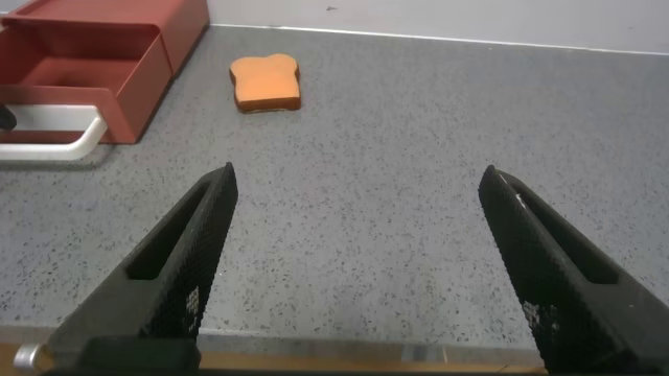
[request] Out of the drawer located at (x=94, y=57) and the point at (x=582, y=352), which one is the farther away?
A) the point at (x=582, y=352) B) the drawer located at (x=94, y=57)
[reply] B
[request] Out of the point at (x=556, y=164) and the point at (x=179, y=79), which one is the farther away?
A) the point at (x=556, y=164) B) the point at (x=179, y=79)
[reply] B
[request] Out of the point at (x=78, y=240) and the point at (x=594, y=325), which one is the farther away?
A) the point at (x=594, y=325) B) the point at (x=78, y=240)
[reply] B
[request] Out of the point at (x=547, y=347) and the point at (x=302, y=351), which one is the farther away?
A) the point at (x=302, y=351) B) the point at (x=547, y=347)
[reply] A
